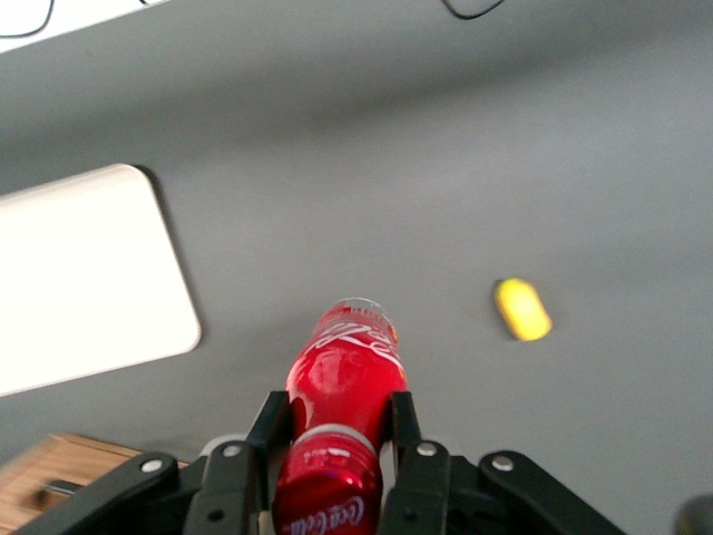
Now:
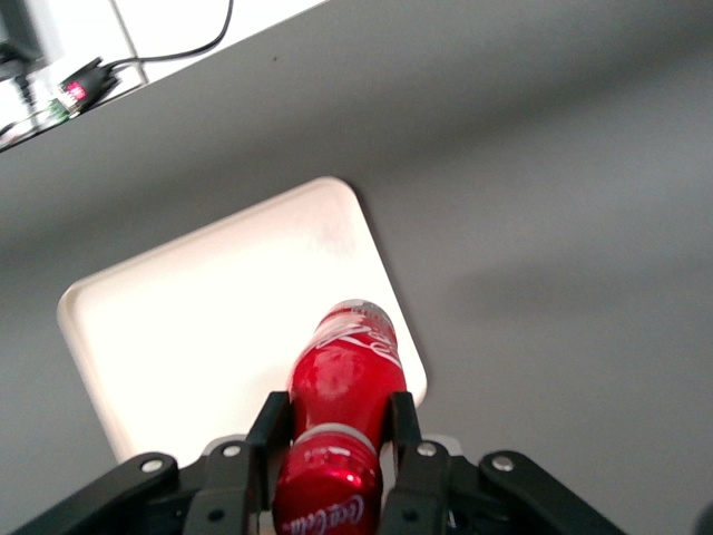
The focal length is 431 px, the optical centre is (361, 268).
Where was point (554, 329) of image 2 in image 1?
[300, 305]
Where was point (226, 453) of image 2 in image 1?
on the gripper
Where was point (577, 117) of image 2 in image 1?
[330, 142]
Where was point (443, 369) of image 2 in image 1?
[216, 326]
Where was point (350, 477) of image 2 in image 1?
moved
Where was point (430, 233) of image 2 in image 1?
[210, 220]
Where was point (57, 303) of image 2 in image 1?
out of view
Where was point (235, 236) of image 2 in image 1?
[54, 203]
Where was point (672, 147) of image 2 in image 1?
[400, 176]
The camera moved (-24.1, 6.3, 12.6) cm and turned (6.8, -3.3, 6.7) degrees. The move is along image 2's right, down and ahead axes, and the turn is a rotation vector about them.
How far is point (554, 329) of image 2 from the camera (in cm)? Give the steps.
In image 1: (300, 305)
Lens distortion: small
With the camera's turn undone = (300, 305) rotated by (-6.8, 3.3, -6.7) degrees = (332, 362)
Disparity in x = 332 − 554 = -222 px
Pixels from centre = 332 − 361 = -29 px
Depth = (focal length × move right − pixels from centre × move ahead) ÷ disparity = (431 × (-24.1) − (-29) × 12.6) ÷ (-222) = (-10387.1 − (-365.4)) ÷ (-222) = -10021.7 ÷ (-222) = 45.1 cm
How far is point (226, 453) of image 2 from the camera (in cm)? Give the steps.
In image 1: it moves with the camera, so can't triangulate
Estimated depth ≈ 10.6 cm
